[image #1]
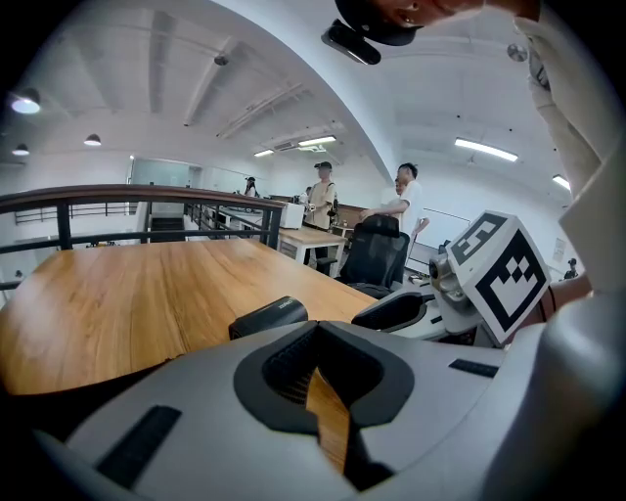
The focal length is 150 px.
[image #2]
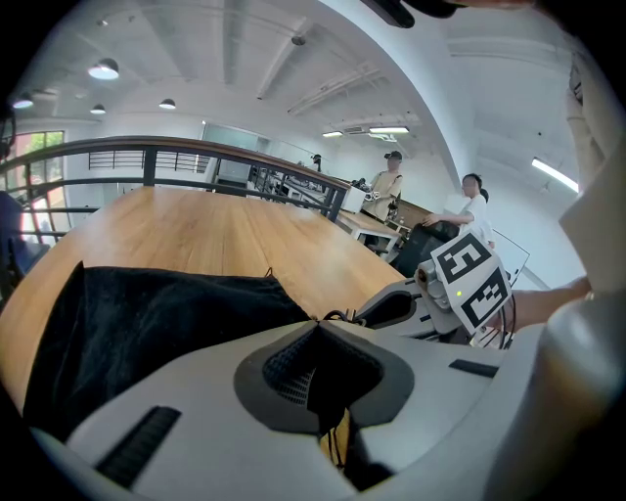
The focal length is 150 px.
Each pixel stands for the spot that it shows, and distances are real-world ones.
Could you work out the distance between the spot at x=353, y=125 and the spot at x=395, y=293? 543.4 centimeters
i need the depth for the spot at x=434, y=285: 14.3 centimeters
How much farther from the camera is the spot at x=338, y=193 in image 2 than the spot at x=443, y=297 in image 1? 100.2 centimeters
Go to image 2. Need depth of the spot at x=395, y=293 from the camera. 19.1 centimeters
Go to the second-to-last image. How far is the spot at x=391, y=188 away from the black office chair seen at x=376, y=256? 325.5 centimeters
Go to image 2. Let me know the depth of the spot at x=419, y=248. 109.5 centimeters
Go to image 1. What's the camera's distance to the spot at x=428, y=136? 226.5 centimeters
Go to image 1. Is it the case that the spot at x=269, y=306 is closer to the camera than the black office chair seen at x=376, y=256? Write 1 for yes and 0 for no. 1
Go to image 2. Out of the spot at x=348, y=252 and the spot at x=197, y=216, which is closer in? the spot at x=197, y=216
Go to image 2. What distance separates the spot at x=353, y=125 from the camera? 379.3 centimeters
